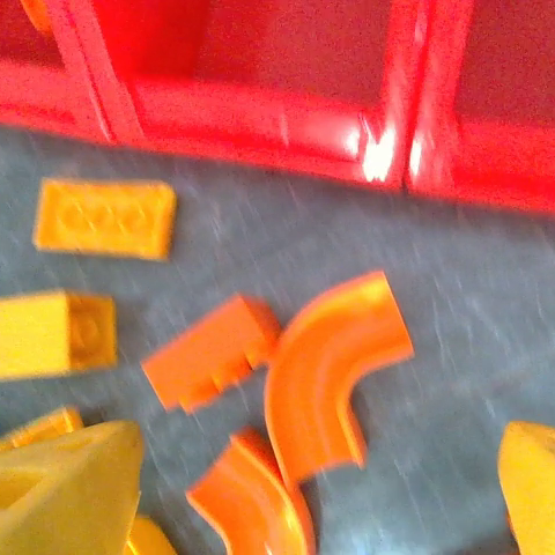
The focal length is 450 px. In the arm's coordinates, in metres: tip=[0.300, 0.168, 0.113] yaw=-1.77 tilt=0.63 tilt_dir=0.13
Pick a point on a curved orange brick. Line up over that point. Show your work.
Curved orange brick: pixel (322, 382)
Spot straight below the gripper: (374, 391)
Error right in the image ≈ -0.018 m
Error up in the image ≈ 0.004 m
Image right, in the arm's axes = (cos(yaw), sin(yaw)) = (cos(-1.77), sin(-1.77)) = (-0.198, -0.980)
Image up, in the arm's axes = (-sin(yaw), cos(yaw)) = (0.980, -0.198)
Move = error right × image right + error up × image up = -0.018 × (-0.198, -0.980) + 0.004 × (0.980, -0.198) = (0.007, 0.017) m
New position = tip + move = (0.300, 0.168) + (0.007, 0.017) = (0.307, 0.185) m
Distance to move = √(0.007² + 0.017²) = 0.018 m
Lined up already (within 0.02 m)? 0.018 < 0.02, so yes
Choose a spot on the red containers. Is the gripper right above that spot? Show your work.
Red containers: pixel (293, 121)
Spot straight below the gripper: (374, 391)
Error right in the image ≈ -0.023 m
Error up in the image ≈ 0.098 m
Image right, in the arm's axes = (cos(yaw), sin(yaw)) = (cos(-1.77), sin(-1.77)) = (-0.198, -0.980)
Image up, in the arm's axes = (-sin(yaw), cos(yaw)) = (0.980, -0.198)
Move = error right × image right + error up × image up = -0.023 × (-0.198, -0.980) + 0.098 × (0.980, -0.198) = (0.101, 0.003) m
New position = tip + move = (0.300, 0.168) + (0.101, 0.003) = (0.401, 0.171) m
Distance to move = √(0.101² + 0.003²) = 0.101 m
Lined up (within 0.02 m)? 0.101 ≥ 0.02, so no
